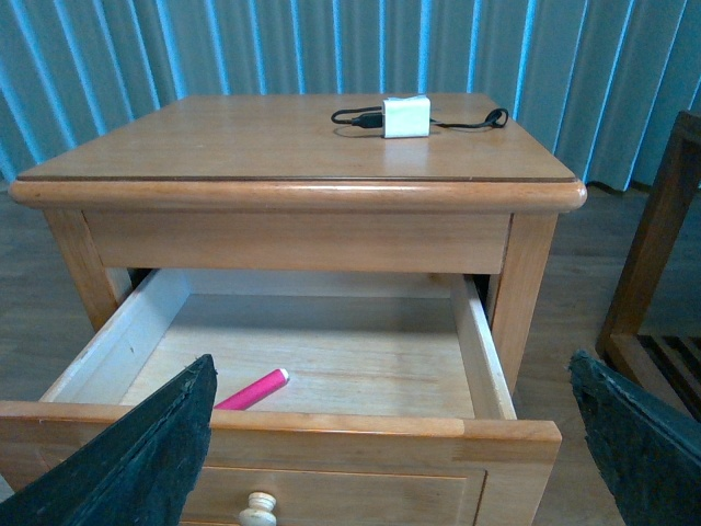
Question: The pink marker near column 253, row 391 — how much sideways and how much up or down to line up, in cm? A rough figure will do.
Answer: Left by 10 centimetres / down by 24 centimetres.

Question: Calculate the end-effector-frame translation, excluding approach, that aligns the gripper with the open drawer near column 329, row 431. (in cm) A rough figure will do.
Answer: Left by 2 centimetres / down by 13 centimetres.

Question: From the fingertips, how far forward (along the gripper axis) is the open drawer near column 329, row 431, in cm? A rough figure will do.
Answer: Around 9 centimetres.

Question: Could you tell me how far to the left or right the white charger block near column 403, row 115 is from the fingers, in cm? A rough figure will do.
Answer: Right by 4 centimetres.

Question: Say the depth of the pink marker near column 253, row 391. (in cm) A rough figure will do.
Answer: Around 41 centimetres.

Question: How far ahead, along the approach direction, is the white charger block near column 403, row 115 from the gripper fingers, in cm? A rough figure will do.
Answer: Around 38 centimetres.

